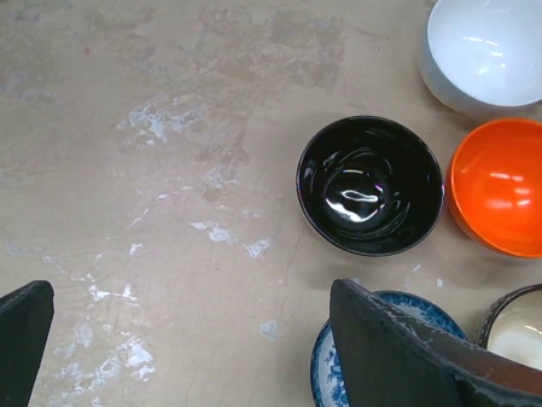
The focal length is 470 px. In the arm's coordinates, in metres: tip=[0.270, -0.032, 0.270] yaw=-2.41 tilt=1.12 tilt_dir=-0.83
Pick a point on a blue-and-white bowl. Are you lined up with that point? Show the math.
Blue-and-white bowl: at (328, 382)
Going straight down, the gripper lands at: (209, 327)
Gap right in the image ~ 0.092 m
Gap up in the image ~ -0.042 m
Image right, in the arm's axes = (cos(yaw), sin(yaw)) = (cos(-2.41), sin(-2.41)) = (-0.744, -0.668)
Image up, in the arm's axes = (-sin(yaw), cos(yaw)) = (0.668, -0.744)
Move = gap right * image right + gap up * image up = 0.092 * (-0.744, -0.668) + (-0.042) * (0.668, -0.744) = (-0.097, -0.030) m
New position = tip + move = (0.270, -0.032) + (-0.097, -0.030) = (0.173, -0.062) m
Distance to move = sqrt((-0.097)**2 + (-0.030)**2) = 0.102 m
Lined up (within 0.02 m)? 0.102 >= 0.02, so no
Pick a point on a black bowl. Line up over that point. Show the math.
Black bowl: at (369, 185)
Going straight down, the gripper lands at: (209, 327)
Gap right in the image ~ 0.136 m
Gap up in the image ~ 0.114 m
Image right, in the arm's axes = (cos(yaw), sin(yaw)) = (cos(-2.41), sin(-2.41)) = (-0.744, -0.668)
Image up, in the arm's axes = (-sin(yaw), cos(yaw)) = (0.668, -0.744)
Move = gap right * image right + gap up * image up = 0.136 * (-0.744, -0.668) + 0.114 * (0.668, -0.744) = (-0.025, -0.176) m
New position = tip + move = (0.270, -0.032) + (-0.025, -0.176) = (0.245, -0.208) m
Distance to move = sqrt((-0.025)**2 + (-0.176)**2) = 0.178 m
Lined up before moving (within 0.02 m)? 0.178 >= 0.02, so no
